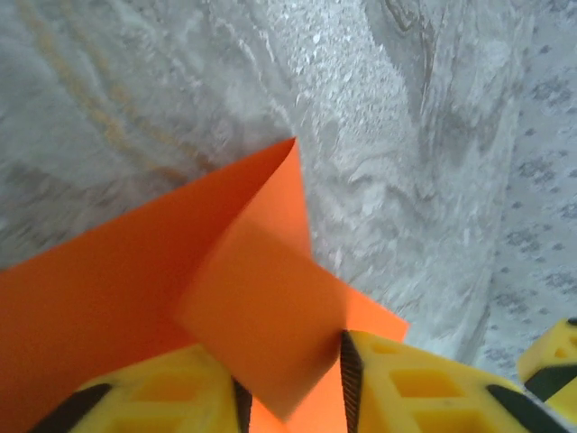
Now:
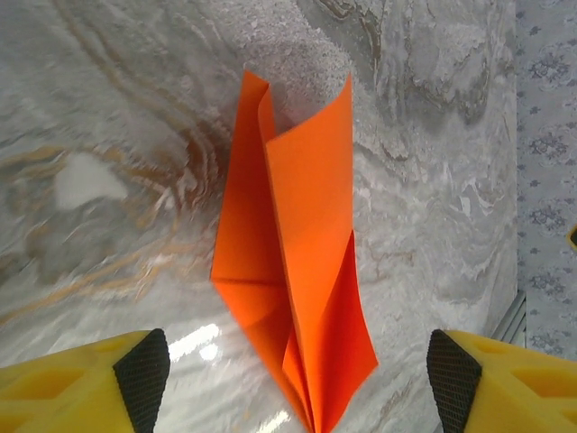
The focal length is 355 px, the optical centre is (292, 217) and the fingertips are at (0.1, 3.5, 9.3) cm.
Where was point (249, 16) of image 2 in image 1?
[312, 27]
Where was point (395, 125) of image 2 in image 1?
[429, 161]
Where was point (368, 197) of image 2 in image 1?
[395, 248]
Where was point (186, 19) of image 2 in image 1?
[232, 29]
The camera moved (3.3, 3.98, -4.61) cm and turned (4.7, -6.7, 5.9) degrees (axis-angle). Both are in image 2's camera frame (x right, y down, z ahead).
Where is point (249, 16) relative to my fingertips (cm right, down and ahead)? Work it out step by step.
Same point in image 1: (312, 27)
Lens distortion: small
Without the rotation = (312, 27) rotated by (-4.7, 6.7, -5.9) degrees = (335, 58)
Parallax in x = 335 - 249 = 86 px
Pixels from centre = 335 - 292 = 43 px
Depth = (focal length * move right - pixels from centre * move ahead) / parallax = (355 * 3.3 - 43 * (-4.61)) / 86 = (1171.5 - (-198.23)) / 86 = 1369.73 / 86 = 15.9 cm
Right of the camera = (x - centre x) * depth / focal length = (249 - 292) * 15.9 / 355 = -1.9 cm
Down from the camera = (y - centre y) * depth / focal length = (16 - 217) * 15.9 / 355 = -9.0 cm
From the fingertips = (right, down, depth) - fingertips = (-1.9, -9.0, 15.9) - (0.1, 3.5, 9.3) = (-2.0, -12.5, 6.6) cm
Between the fingers? no
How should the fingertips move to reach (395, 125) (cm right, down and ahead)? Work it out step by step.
Same point in image 1: (429, 161)
Lens distortion: small
Without the rotation = (429, 161) rotated by (-4.7, 6.7, -5.9) degrees = (472, 172)
Parallax in x = 472 - 395 = 77 px
Pixels from centre = 472 - 292 = 180 px
Depth = (focal length * move right - pixels from centre * move ahead) / parallax = (355 * 3.3 - 180 * (-4.61)) / 77 = (1171.5 - (-829.8)) / 77 = 2001.3 / 77 = 26.0 cm
Right of the camera = (x - centre x) * depth / focal length = (395 - 292) * 26.0 / 355 = 7.5 cm
Down from the camera = (y - centre y) * depth / focal length = (125 - 217) * 26.0 / 355 = -6.7 cm
From the fingertips = (right, down, depth) - fingertips = (7.5, -6.7, 26.0) - (0.1, 3.5, 9.3) = (7.4, -10.2, 16.7) cm
Between the fingers? no
